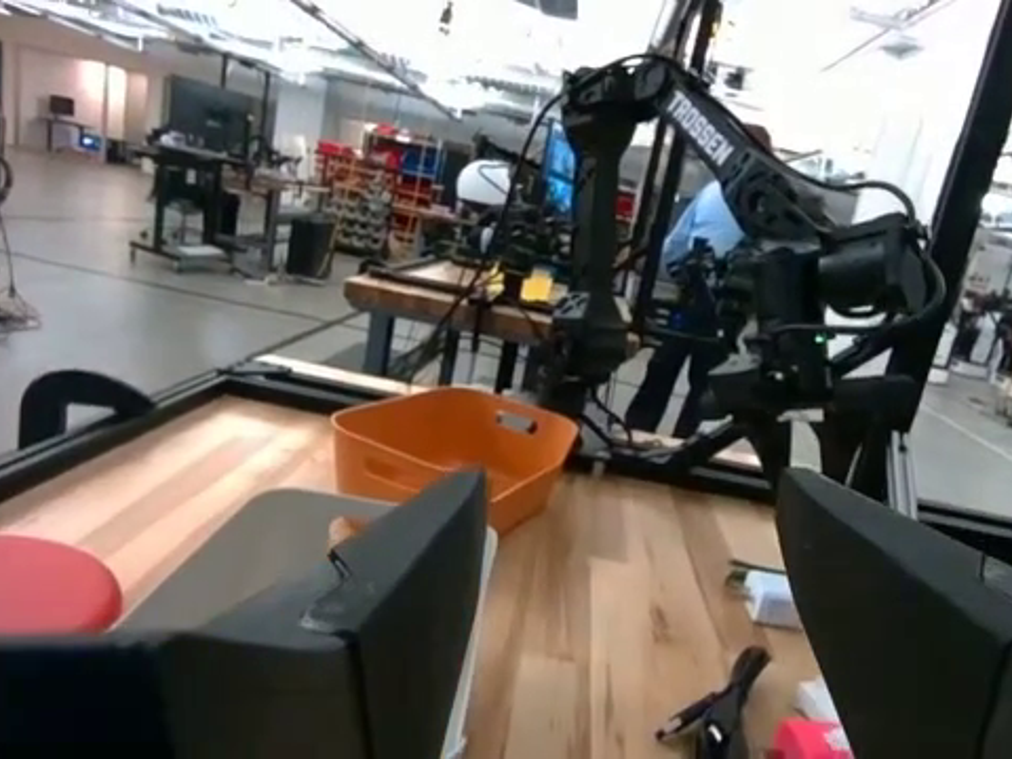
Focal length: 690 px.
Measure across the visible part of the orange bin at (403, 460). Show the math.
Actual span ≈ 19.3 cm
Edges: (334, 422), (557, 480)
Apparent span = √((557 − 334)² + (480 − 422)²) = 230 px
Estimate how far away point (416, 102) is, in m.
4.575
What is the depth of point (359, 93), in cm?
456.7
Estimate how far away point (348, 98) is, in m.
4.574
